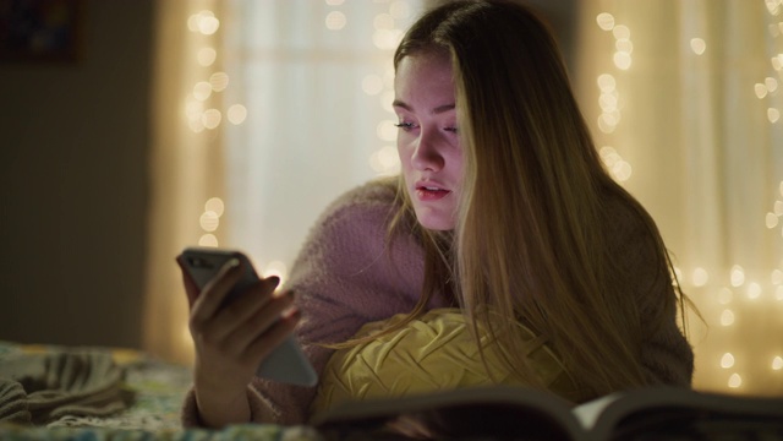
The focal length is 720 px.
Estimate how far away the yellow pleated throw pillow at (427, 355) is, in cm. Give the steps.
Edges: (312, 406), (575, 390)
Real span ≈ 36.3 cm
Apparent span = √((575 − 312)² + (406 − 390)²) = 263 px
Distance from the camera = focal length × real span ÷ apparent span = 720 × 36.3 ÷ 263 = 99.4 cm
